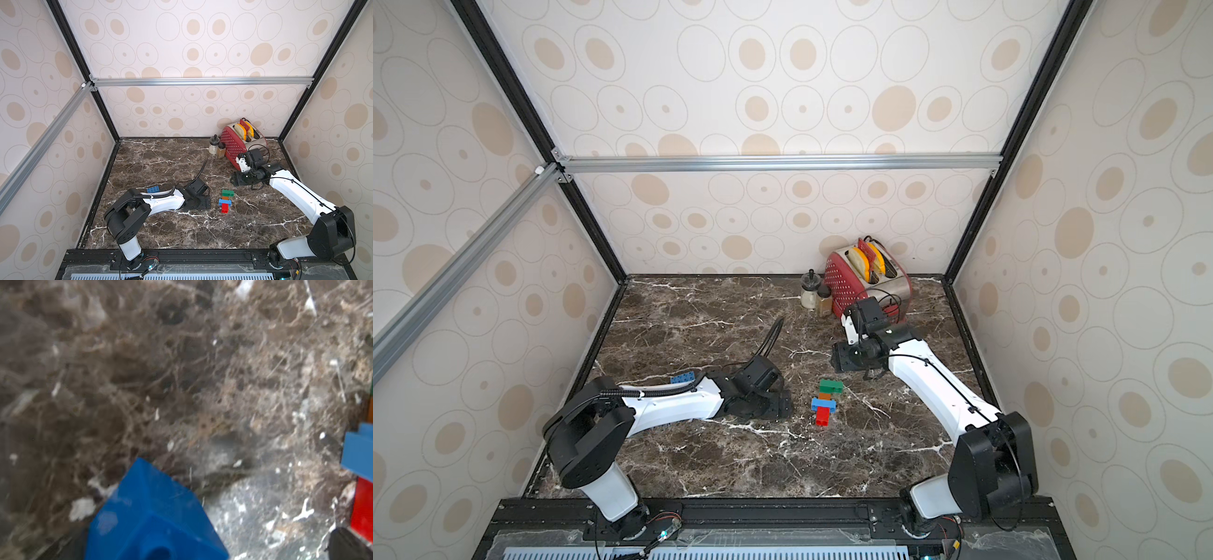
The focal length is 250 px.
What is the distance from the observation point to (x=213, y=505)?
4.69 inches

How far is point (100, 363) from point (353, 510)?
162 mm

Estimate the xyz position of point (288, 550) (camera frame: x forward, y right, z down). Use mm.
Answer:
(139, 58, 68)

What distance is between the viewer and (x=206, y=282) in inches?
3.78

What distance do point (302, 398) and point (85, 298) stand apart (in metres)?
0.105

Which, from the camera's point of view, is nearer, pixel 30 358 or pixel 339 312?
pixel 30 358

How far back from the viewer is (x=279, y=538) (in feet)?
0.444

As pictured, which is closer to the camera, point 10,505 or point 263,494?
point 10,505

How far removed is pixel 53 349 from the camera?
8.8 cm

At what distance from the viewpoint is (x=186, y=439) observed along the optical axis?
108 millimetres

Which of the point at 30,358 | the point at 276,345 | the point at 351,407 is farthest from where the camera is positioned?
the point at 351,407

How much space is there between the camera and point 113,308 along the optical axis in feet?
0.294

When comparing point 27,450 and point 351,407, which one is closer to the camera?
point 27,450

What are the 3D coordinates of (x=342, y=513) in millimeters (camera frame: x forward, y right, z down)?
(146, 95, 53)

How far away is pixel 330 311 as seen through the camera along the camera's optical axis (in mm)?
114

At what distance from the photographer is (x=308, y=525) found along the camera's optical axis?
0.140 metres

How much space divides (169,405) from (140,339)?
0.089ft

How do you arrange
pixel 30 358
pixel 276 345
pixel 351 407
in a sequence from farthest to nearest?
pixel 351 407 > pixel 276 345 > pixel 30 358

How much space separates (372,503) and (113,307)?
16.2cm

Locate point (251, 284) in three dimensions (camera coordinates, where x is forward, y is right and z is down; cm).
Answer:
(10.1, 2.8, -5.5)

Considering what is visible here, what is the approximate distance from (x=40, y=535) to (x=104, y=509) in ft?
0.083

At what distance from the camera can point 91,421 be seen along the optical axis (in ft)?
0.316
